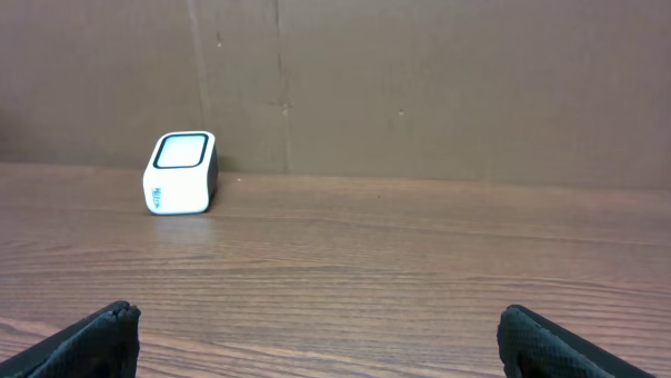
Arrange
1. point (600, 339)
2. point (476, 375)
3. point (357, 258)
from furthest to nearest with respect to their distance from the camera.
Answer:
point (357, 258) → point (600, 339) → point (476, 375)

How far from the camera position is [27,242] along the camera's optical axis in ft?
1.488

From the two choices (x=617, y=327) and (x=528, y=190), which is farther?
(x=528, y=190)

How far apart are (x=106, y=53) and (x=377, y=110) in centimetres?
47.6

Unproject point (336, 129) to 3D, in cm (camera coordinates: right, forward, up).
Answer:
(0.1, 61.1, 10.0)

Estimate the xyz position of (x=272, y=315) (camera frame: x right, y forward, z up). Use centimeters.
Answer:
(-6.0, 34.3, -12.1)

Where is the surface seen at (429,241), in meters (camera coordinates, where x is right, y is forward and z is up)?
(0.117, 0.454, -0.066)

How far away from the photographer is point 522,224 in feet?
1.616

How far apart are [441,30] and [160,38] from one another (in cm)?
44.7

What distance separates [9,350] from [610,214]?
2.339ft

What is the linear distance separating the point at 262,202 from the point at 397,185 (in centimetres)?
22.3

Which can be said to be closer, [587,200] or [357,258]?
[357,258]

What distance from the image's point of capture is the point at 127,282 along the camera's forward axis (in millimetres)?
384

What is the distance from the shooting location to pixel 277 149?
0.639 meters

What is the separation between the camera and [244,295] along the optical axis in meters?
0.368

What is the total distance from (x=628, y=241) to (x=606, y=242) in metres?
0.029

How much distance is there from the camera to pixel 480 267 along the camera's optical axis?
40.8 cm

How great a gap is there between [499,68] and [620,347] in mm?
391

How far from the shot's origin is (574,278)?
1.280 ft

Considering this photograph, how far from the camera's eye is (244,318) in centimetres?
33.8

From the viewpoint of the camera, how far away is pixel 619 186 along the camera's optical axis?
591mm

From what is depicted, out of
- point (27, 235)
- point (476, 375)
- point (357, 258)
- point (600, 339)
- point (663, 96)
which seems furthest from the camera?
point (663, 96)
